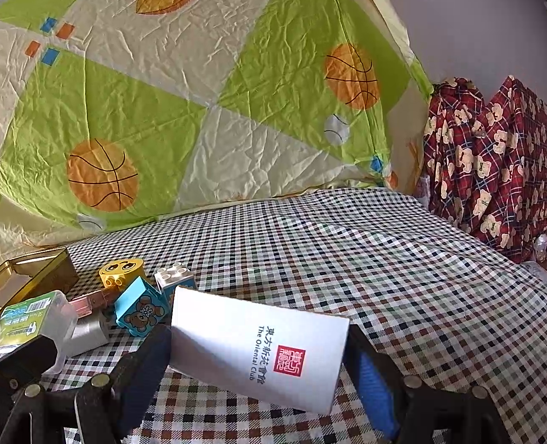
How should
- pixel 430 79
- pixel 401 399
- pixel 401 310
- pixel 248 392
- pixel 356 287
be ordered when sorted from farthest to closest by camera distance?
pixel 430 79, pixel 356 287, pixel 401 310, pixel 248 392, pixel 401 399

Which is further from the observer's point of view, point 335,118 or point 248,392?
point 335,118

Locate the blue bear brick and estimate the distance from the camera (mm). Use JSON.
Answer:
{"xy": [138, 307], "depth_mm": 185}

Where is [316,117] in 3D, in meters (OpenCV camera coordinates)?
(0.090, -0.219, 0.504)

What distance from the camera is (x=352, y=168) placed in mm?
547

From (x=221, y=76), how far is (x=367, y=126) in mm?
321

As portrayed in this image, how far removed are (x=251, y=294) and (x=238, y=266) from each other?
6.0 cm

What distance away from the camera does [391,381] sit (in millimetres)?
65

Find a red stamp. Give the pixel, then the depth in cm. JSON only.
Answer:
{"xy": [290, 361], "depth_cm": 8.7}

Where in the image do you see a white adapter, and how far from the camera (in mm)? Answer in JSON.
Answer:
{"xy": [90, 333], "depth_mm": 169}

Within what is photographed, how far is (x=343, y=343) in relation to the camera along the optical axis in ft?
0.280

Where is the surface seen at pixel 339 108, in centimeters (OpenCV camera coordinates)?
(14.3, -24.5, 50.7)

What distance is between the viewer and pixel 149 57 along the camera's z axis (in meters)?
0.383

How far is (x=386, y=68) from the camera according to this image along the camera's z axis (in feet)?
1.679

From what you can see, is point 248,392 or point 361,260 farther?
point 361,260

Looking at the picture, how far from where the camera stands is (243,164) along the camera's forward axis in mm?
498

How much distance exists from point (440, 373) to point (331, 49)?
0.586m

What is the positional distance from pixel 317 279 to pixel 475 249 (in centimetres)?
23.7

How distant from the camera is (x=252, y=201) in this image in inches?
20.78

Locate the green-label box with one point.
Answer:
(26, 326)

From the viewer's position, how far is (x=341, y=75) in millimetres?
486
